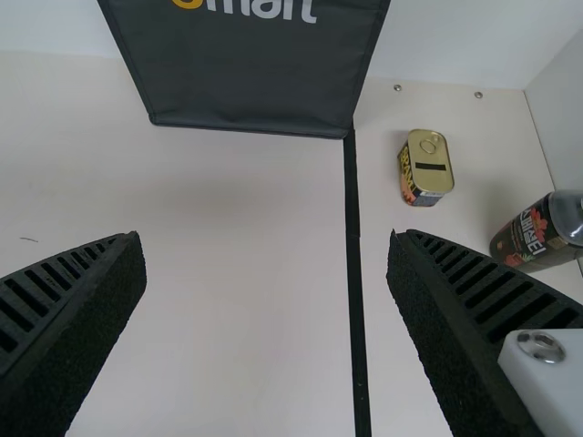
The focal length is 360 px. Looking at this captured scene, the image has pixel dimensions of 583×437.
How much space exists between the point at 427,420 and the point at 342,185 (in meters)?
0.304

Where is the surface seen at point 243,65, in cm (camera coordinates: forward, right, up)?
(43.0, -5.9, 18.5)

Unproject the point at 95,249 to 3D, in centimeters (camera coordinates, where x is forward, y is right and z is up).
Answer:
(9.8, -5.5, -0.9)

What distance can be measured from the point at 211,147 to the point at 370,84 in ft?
0.936

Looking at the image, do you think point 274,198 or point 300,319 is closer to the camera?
point 300,319

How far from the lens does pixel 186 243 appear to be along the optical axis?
0.454 metres

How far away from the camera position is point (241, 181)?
49.8cm

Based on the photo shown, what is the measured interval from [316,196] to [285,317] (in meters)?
0.170

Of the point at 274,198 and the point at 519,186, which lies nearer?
the point at 274,198

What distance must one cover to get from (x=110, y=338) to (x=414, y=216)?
1.503 ft

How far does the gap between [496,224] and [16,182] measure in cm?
65.9

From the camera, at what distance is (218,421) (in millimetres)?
373

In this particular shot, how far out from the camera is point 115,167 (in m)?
0.493

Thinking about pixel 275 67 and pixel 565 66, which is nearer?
pixel 275 67

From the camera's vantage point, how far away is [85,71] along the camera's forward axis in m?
0.563

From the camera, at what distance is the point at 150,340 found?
1.319 ft

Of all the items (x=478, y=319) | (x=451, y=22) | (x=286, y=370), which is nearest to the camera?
(x=478, y=319)

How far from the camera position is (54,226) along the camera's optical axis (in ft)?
1.482

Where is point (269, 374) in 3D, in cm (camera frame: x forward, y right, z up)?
(39.6, -2.6, -17.4)

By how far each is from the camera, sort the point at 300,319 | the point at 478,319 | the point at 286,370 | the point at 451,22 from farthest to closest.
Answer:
the point at 451,22, the point at 300,319, the point at 286,370, the point at 478,319

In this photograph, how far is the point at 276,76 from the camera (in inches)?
17.48

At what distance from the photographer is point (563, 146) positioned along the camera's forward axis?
0.524m

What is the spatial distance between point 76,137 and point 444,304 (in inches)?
22.36
